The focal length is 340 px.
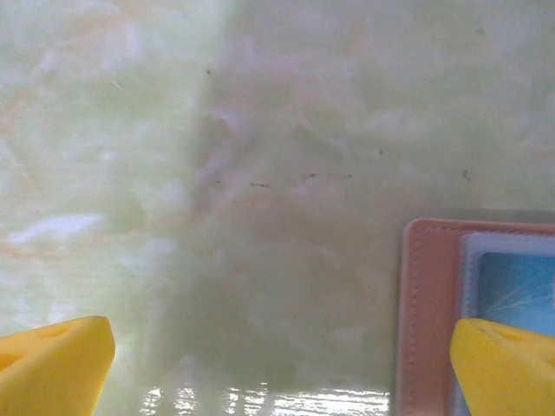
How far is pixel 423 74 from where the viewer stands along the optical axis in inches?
4.37

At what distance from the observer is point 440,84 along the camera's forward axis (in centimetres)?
11.1

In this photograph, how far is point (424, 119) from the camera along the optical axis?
0.111 meters

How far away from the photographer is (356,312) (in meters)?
0.109

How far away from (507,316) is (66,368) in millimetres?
124

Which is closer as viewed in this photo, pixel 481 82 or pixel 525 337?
pixel 525 337

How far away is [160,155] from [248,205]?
3.2 centimetres

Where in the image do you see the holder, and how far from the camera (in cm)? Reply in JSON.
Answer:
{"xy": [429, 312], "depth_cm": 10.9}

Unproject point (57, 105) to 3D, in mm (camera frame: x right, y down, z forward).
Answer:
(-71, -33, 109)

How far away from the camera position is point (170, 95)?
0.110 meters

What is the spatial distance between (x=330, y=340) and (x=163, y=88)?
0.097 metres

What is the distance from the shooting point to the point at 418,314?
10.9 centimetres

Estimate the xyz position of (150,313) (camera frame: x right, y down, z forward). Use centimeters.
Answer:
(-4.1, 3.4, 10.8)

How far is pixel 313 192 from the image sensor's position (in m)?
0.110

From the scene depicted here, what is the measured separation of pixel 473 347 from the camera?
84 millimetres

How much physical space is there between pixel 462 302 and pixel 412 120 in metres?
0.061
